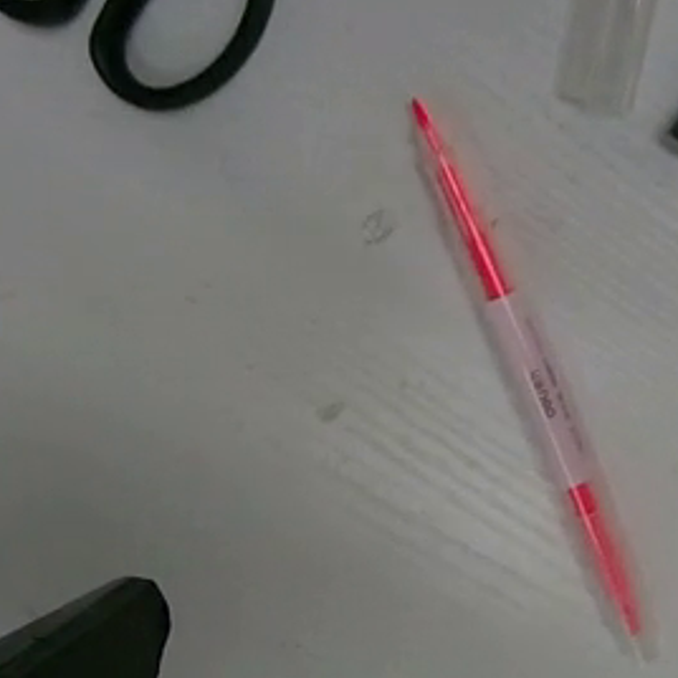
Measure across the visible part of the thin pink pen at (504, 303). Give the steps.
Actual span ≈ 13.9 cm
Endpoints: (415, 98), (644, 625)
Apparent span = sqrt((644 - 415)^2 + (625 - 98)^2) = 575 px
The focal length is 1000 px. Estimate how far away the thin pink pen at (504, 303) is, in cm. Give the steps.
Distance = focal length * actual span / apparent span = 1000 * 13.9 / 575 = 24.2 cm
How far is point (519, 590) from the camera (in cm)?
25.7
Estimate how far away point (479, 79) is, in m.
0.21
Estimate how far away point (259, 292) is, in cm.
23.3
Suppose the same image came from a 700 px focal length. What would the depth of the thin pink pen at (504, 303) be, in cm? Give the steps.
Distance = focal length * actual span / apparent span = 700 * 13.9 / 575 = 16.9 cm
